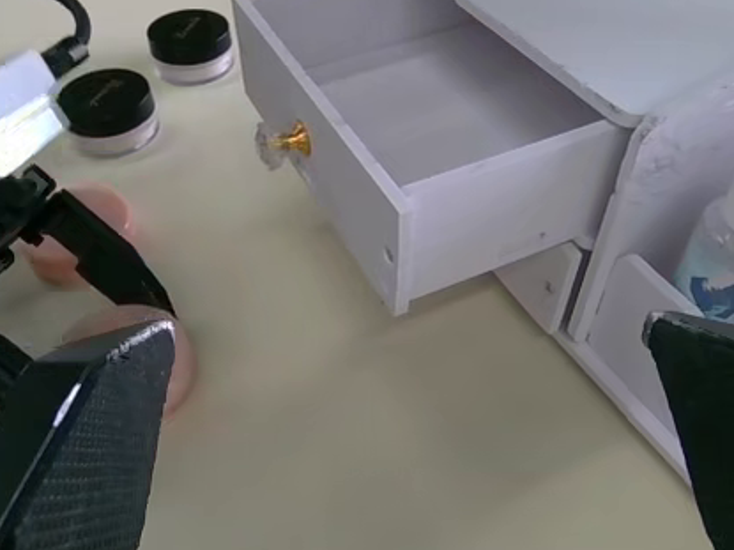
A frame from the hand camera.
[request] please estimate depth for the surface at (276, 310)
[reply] 12.5 inches
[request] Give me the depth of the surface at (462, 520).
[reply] 9.8 inches
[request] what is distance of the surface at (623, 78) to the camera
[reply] 8.9 inches
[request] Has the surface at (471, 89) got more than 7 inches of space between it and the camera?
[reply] yes
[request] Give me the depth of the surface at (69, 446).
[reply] 2.6 inches
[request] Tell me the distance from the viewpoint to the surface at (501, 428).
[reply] 10.9 inches
